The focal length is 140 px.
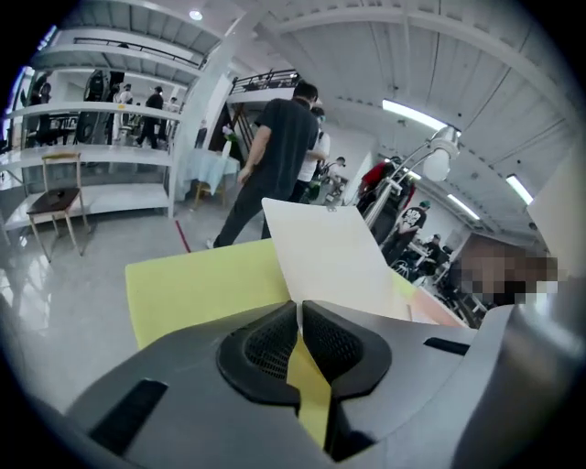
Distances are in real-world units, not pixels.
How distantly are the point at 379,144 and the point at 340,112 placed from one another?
1.714 metres

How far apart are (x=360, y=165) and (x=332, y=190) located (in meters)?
1.093

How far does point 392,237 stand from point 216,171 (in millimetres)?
3140

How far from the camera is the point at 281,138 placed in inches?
29.43

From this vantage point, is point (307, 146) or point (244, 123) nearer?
point (307, 146)

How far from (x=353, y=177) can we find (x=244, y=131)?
14.297 feet

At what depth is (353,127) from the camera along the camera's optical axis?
11.315 ft

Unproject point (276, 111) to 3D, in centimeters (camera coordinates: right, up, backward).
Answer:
(-12.4, 73.6, -66.9)

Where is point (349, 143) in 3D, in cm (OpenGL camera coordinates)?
(154.1, 272.1, -359.9)

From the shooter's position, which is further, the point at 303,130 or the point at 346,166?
the point at 346,166

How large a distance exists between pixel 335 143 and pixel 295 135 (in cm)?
386.7

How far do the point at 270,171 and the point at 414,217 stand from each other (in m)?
2.674

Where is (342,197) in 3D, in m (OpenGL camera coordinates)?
(1.331, 1.086, -3.928)

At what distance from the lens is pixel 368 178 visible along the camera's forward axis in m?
1.271

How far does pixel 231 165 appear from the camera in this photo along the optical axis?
5.064ft

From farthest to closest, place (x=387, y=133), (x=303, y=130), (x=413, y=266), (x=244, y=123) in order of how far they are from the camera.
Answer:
(x=244, y=123) → (x=387, y=133) → (x=413, y=266) → (x=303, y=130)

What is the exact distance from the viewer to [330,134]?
3765 millimetres

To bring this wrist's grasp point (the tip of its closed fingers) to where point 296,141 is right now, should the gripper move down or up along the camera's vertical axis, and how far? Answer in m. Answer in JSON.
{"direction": "up", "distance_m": 0.657}

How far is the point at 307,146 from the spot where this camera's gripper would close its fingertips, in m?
1.019

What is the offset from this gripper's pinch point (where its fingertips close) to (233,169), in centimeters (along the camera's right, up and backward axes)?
(-83.6, 89.0, -151.5)

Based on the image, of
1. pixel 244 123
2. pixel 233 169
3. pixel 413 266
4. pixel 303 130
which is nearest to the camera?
pixel 303 130

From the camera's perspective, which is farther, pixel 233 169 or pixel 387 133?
pixel 387 133

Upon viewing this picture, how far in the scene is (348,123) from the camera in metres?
3.327

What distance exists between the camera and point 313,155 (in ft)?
4.726

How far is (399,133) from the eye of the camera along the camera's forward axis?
8.053 ft

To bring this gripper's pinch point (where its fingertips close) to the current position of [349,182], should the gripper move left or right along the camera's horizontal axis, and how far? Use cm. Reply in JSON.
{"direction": "right", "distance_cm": 149.7}

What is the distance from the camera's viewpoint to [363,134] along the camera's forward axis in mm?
3375
